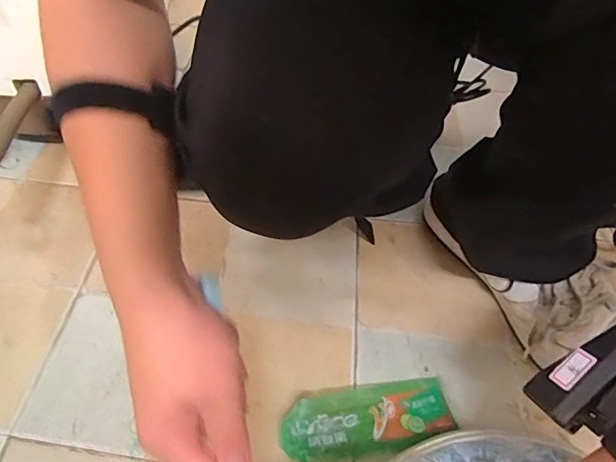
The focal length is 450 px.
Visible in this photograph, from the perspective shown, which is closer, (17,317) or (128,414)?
(128,414)

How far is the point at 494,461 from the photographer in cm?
35.6

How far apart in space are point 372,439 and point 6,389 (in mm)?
345

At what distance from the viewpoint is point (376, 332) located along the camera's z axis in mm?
476

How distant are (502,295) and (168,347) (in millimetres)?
356

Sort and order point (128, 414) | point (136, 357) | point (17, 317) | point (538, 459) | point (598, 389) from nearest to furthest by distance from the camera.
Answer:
1. point (136, 357)
2. point (598, 389)
3. point (538, 459)
4. point (128, 414)
5. point (17, 317)

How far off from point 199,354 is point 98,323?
26.7cm

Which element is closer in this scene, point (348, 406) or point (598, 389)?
point (598, 389)

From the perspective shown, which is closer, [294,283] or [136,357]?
[136,357]

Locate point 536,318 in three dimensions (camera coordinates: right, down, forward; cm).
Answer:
(20.8, 8.0, 44.1)

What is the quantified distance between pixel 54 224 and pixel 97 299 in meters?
0.139

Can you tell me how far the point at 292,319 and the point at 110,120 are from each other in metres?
0.288

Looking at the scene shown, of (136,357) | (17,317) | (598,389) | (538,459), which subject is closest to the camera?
(136,357)

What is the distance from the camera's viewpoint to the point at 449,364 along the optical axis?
45.6cm

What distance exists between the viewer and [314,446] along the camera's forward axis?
0.383 meters

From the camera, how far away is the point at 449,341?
1.552 feet

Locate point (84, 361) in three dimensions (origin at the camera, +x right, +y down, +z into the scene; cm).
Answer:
(-22.4, 13.0, 42.8)

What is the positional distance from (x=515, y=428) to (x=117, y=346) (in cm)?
37.6

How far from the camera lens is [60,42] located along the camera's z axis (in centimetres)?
26.4

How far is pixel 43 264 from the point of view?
1.633 feet

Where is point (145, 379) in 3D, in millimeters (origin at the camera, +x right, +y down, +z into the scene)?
(-87, 79, 232)

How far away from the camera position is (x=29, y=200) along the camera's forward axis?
1.823 ft

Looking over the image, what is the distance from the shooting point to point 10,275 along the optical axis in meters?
0.486
